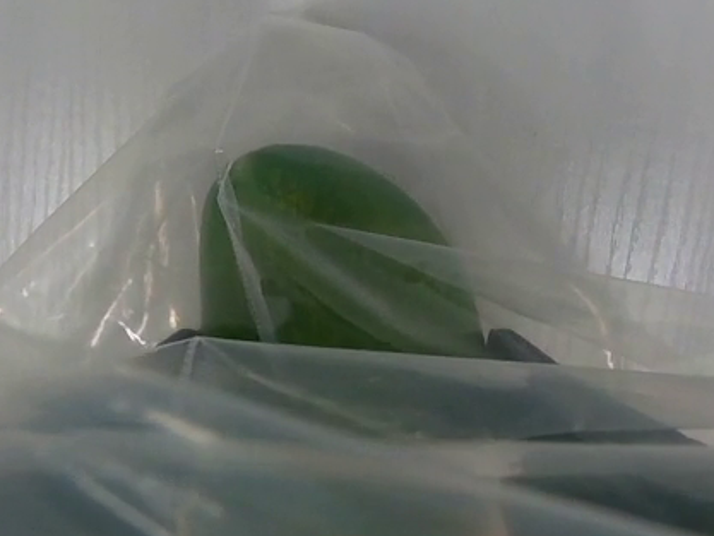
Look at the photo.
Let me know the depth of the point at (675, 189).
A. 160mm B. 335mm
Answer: A. 160mm
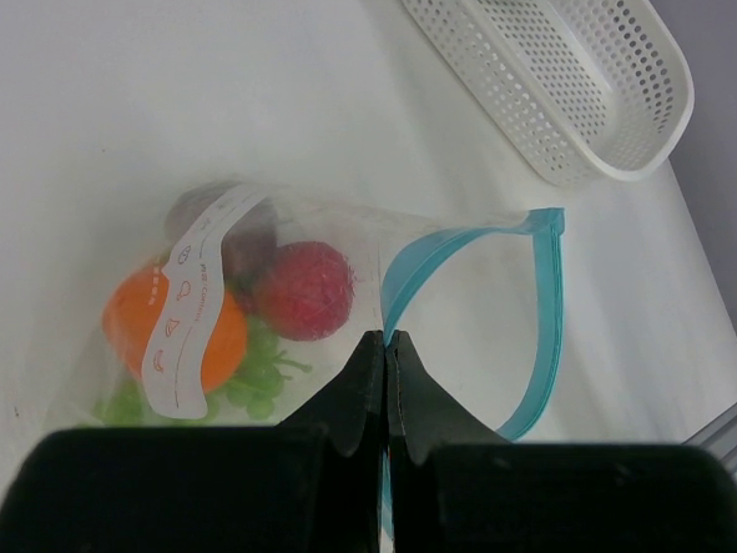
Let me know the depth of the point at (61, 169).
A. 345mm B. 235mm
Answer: A. 345mm
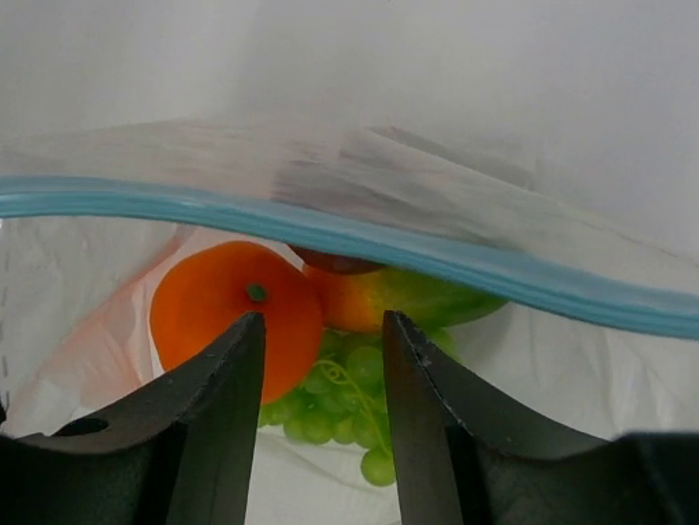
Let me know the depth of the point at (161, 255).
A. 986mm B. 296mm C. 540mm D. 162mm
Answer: B. 296mm
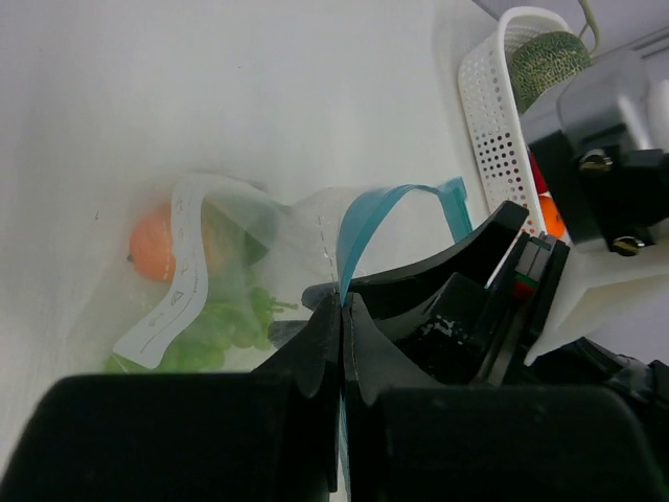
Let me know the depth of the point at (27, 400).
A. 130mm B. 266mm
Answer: B. 266mm
